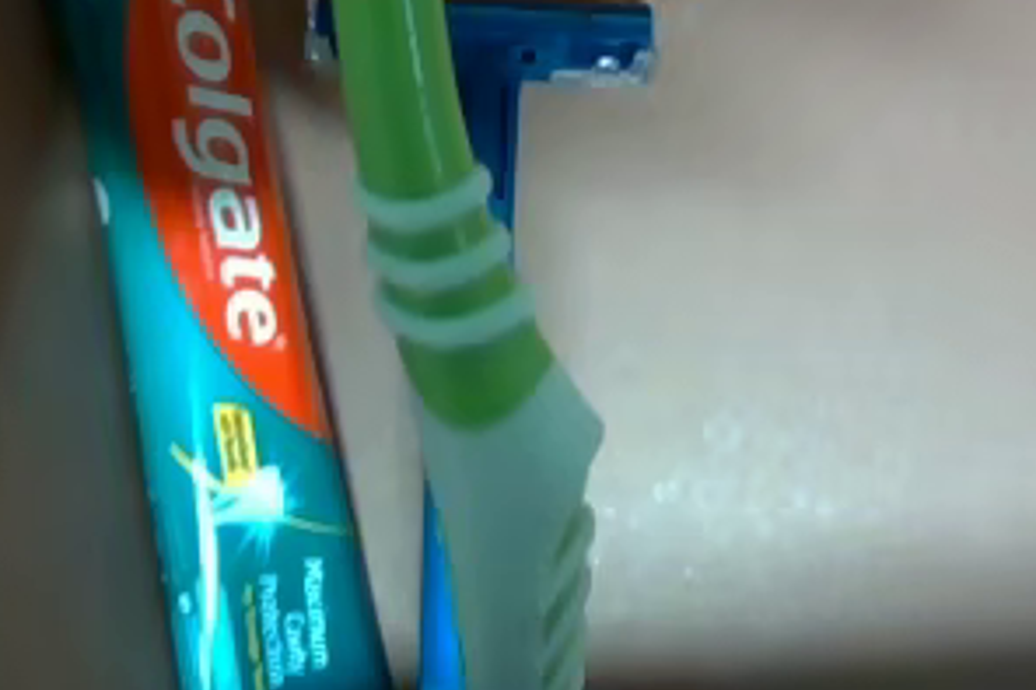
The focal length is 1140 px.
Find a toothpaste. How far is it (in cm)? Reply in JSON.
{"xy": [281, 656], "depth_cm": 15.9}
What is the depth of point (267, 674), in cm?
15.9
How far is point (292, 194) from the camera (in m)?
0.15
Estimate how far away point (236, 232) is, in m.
0.13
